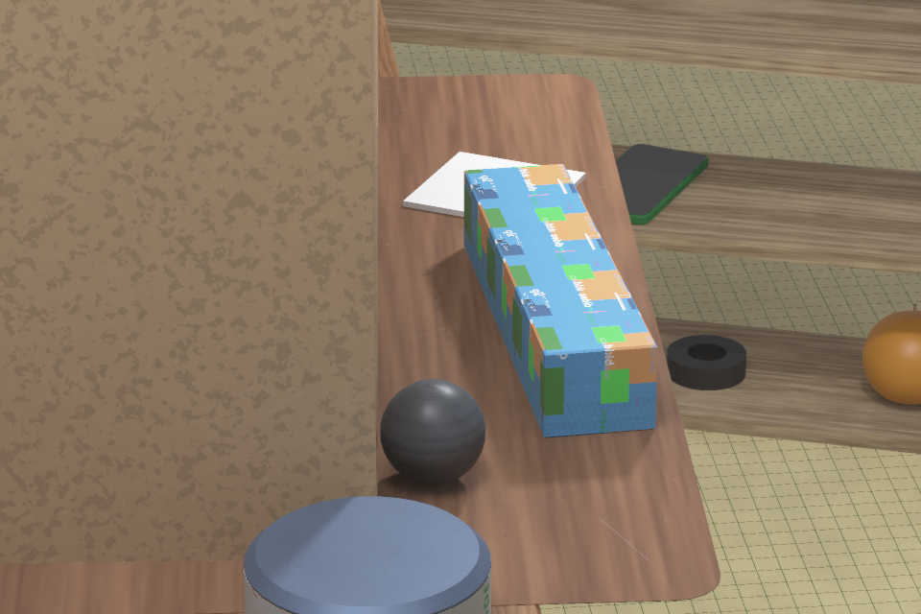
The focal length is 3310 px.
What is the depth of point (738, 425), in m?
2.630
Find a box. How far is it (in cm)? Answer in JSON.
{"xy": [559, 302], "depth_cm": 131.2}
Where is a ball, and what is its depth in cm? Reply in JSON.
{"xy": [433, 432], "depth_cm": 122.8}
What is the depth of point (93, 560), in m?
1.198
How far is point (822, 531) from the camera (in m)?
2.491
